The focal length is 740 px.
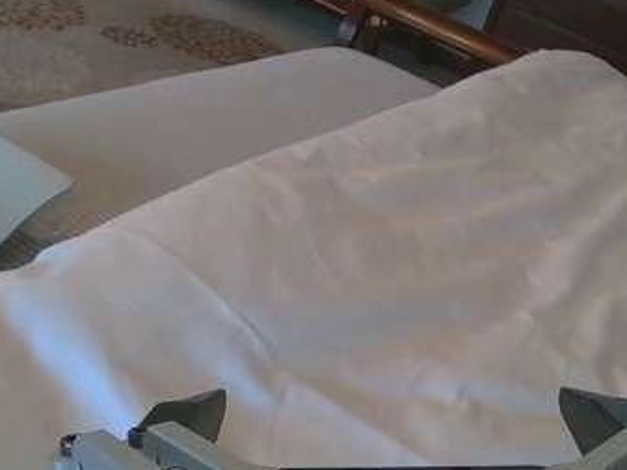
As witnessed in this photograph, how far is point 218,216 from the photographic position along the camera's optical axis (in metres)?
0.508

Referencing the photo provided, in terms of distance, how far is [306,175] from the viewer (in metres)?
0.619

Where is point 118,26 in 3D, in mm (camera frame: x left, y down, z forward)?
(711, -765, 2735)

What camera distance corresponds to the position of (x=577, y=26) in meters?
2.974

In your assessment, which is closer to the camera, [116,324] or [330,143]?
[116,324]

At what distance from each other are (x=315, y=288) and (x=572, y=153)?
617 millimetres

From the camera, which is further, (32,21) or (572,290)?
(32,21)

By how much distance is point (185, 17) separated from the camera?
3063 mm

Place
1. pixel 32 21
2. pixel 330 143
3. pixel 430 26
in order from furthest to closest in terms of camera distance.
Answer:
pixel 32 21 > pixel 430 26 > pixel 330 143

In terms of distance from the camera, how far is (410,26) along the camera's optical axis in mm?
1790

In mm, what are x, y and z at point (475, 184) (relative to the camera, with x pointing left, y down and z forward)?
(-168, -52, 751)

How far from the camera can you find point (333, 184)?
24.73 inches

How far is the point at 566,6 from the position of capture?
297.2 cm

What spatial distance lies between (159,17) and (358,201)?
8.402 ft

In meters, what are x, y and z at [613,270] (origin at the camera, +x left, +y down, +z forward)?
(-0.287, 0.034, 0.685)

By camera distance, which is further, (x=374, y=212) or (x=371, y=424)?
(x=374, y=212)

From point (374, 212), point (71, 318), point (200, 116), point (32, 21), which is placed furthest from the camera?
point (32, 21)

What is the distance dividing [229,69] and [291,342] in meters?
1.042

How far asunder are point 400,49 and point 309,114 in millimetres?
2372

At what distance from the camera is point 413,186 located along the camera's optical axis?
27.36 inches

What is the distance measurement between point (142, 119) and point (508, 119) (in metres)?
0.530

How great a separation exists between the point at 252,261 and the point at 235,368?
0.297ft

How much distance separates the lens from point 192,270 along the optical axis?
0.453m
